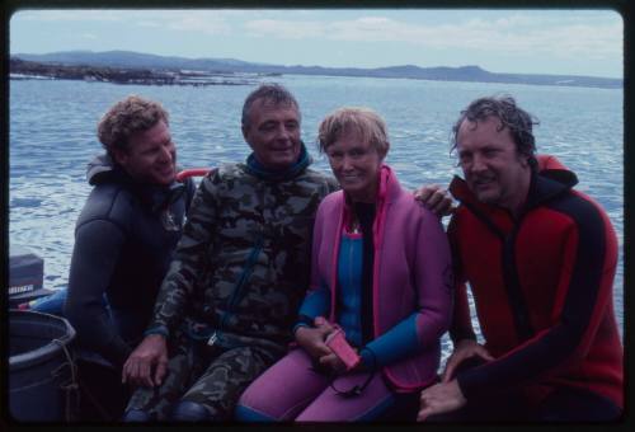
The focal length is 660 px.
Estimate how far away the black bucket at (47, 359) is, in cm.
235.5
